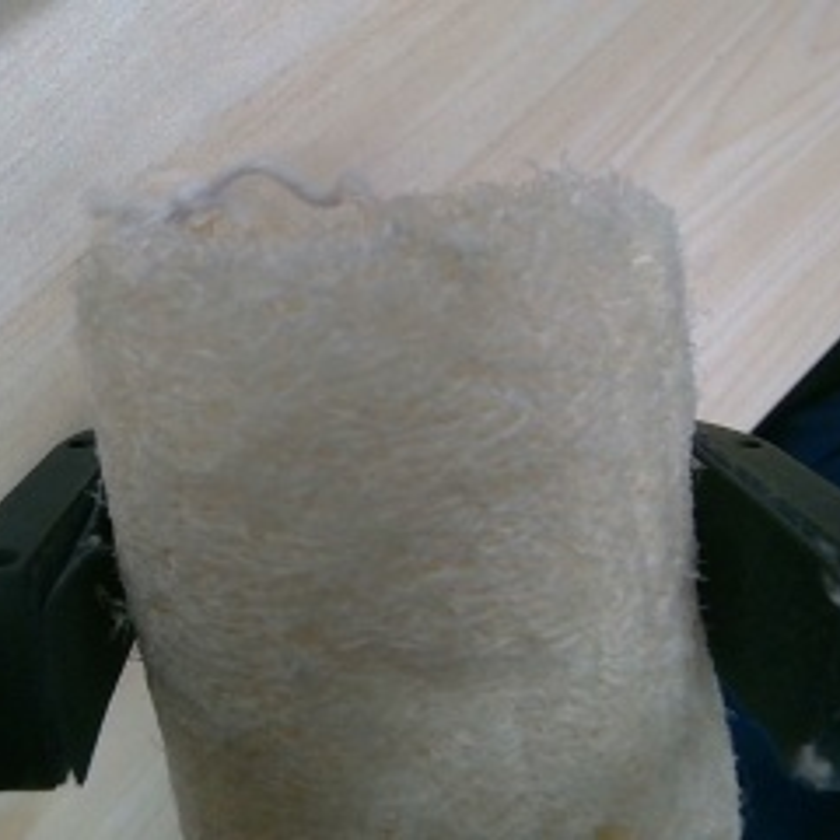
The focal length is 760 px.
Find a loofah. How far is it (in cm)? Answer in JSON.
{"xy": [390, 376], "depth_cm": 6.4}
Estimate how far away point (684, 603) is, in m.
0.077
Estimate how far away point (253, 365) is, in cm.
6.6
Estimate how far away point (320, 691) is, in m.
0.071
